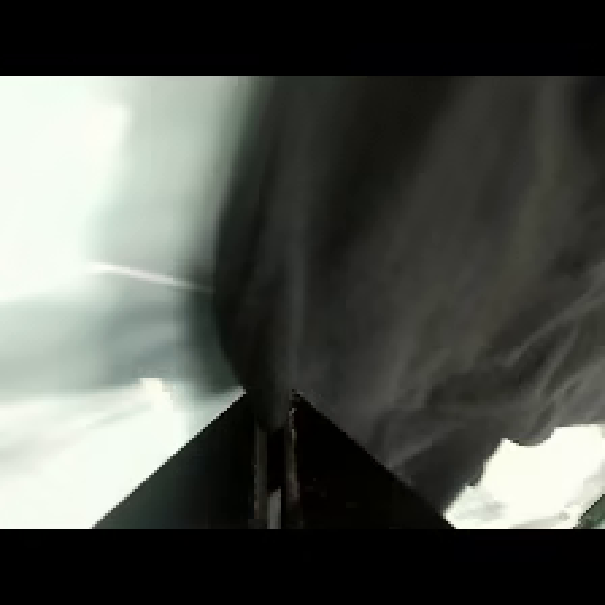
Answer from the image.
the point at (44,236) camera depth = 11 centimeters
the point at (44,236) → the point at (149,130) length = 3 centimeters
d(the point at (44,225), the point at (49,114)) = 2 centimeters
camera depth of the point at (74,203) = 11 centimeters
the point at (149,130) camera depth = 11 centimeters
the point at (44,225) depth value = 11 centimeters
